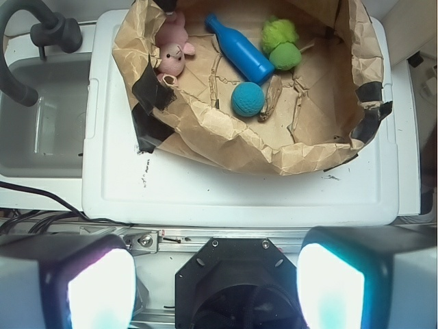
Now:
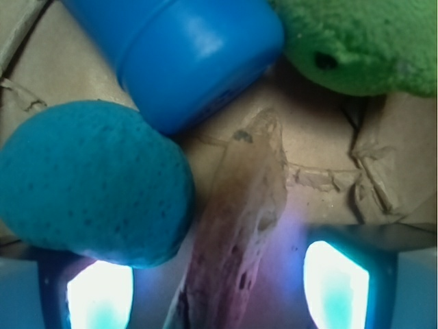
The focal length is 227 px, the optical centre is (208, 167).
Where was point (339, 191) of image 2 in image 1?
[291, 87]
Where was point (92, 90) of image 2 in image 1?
[237, 75]
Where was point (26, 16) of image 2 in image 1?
[217, 61]
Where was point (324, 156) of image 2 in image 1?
[287, 80]
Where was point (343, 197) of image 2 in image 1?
[293, 88]
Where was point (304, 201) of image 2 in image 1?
[284, 90]
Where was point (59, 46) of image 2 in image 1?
[227, 68]
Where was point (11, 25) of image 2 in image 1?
[214, 64]
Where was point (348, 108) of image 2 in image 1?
[290, 70]
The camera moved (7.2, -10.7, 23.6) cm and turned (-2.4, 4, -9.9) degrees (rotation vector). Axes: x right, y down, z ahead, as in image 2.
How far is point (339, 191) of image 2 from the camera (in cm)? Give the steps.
Same point in image 1: (291, 87)
Lens distortion: small
Without the rotation = (291, 87) rotated by (2.4, -4, 9.9) degrees = (288, 92)
Parallax in y = 92 − 191 = -99 px
Pixels from centre = 92 − 167 = -75 px
Depth = (focal length × move down − pixels from centre × move ahead) ÷ parallax = (227 × (-10.7) − (-75) × 23.6) ÷ (-99) = (-2428.9 − (-1770)) ÷ (-99) = -658.9 ÷ (-99) = 6.7 cm
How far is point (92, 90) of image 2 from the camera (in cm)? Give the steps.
Same point in image 1: (237, 75)
Lens distortion: small
Without the rotation = (237, 75) rotated by (2.4, -4, 9.9) degrees = (238, 70)
Parallax in x = 238 − 92 = 146 px
Pixels from centre = 238 − 208 = 30 px
Depth = (focal length × move right − pixels from centre × move ahead) ÷ parallax = (227 × 7.2 − 30 × 23.6) ÷ 146 = (1634.4 − 708) ÷ 146 = 926.4 ÷ 146 = 6.3 cm
